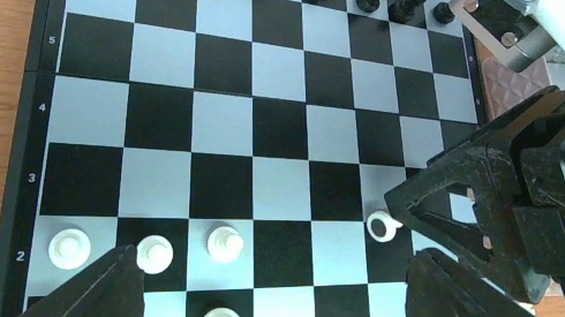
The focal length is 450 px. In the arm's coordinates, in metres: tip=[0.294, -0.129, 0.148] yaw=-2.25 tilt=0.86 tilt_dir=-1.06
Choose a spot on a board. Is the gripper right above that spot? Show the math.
Board: at (193, 105)
Spot straight below the gripper: (170, 278)
Error right in the picture ≈ 0.005 m
Error up in the picture ≈ 0.081 m
Picture right, in the arm's axes = (cos(yaw), sin(yaw)) = (cos(-2.25), sin(-2.25)) = (-0.628, -0.778)
Picture up, in the arm's axes = (-sin(yaw), cos(yaw)) = (0.778, -0.628)
Move = error right · picture right + error up · picture up = 0.005 · (-0.628, -0.778) + 0.081 · (0.778, -0.628) = (0.060, -0.055) m
Goal = tip + move = (0.294, -0.129) + (0.060, -0.055) = (0.354, -0.184) m
Length of the move = √(0.060² + (-0.055)²) = 0.081 m
Lined up (within 0.02 m)? 0.081 ≥ 0.02, so no
